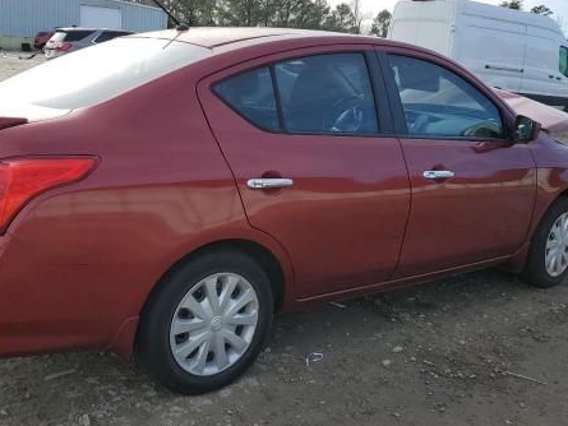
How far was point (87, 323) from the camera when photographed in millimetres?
2610

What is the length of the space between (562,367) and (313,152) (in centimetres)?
188

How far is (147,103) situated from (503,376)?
233 centimetres

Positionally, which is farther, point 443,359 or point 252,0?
point 252,0

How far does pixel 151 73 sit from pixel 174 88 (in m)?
0.18

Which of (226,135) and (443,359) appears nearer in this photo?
(226,135)

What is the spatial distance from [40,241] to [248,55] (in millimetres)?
1316

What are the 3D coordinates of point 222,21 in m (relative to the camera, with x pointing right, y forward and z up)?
(-4.56, 48.34, 14.27)

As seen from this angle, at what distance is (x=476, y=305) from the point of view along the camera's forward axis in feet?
14.7

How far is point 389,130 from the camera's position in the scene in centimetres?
358

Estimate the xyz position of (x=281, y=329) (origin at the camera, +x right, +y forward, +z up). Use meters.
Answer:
(-0.02, 3.85, -0.69)

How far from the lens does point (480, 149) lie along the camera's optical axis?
4.05m

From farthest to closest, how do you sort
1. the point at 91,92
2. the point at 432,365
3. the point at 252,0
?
the point at 252,0 → the point at 432,365 → the point at 91,92

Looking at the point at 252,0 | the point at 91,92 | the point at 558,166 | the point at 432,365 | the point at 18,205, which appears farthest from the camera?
the point at 252,0

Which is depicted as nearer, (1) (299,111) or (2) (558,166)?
(1) (299,111)

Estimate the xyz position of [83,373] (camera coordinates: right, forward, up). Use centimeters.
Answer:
(-98, 316, -78)

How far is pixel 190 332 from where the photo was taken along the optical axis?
2.94 metres

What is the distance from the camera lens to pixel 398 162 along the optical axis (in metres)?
3.53

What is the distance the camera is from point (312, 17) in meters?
48.5

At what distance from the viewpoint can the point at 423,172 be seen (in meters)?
3.64

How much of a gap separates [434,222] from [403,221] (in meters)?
0.28

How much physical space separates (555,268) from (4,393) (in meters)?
3.82

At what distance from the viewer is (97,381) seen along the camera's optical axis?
3088mm
